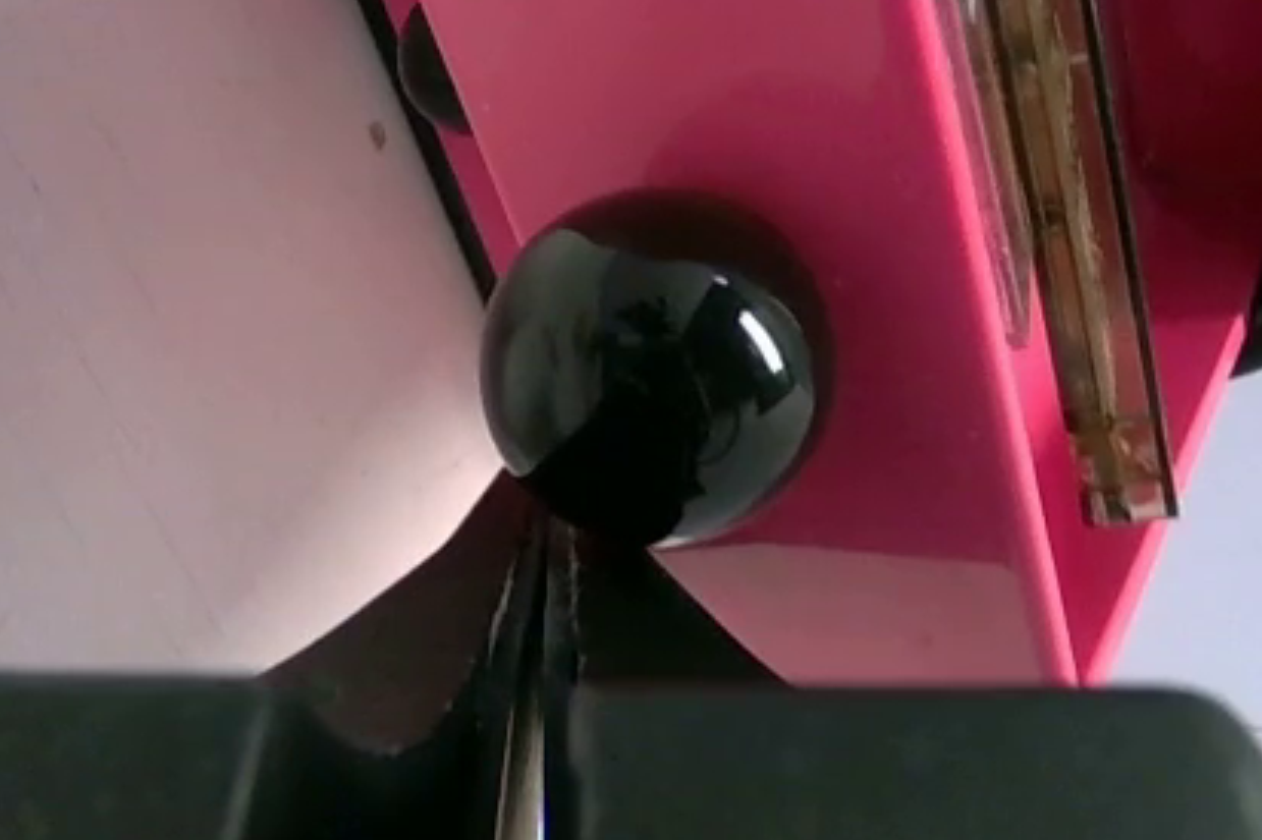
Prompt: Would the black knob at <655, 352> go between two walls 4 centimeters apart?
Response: Yes.

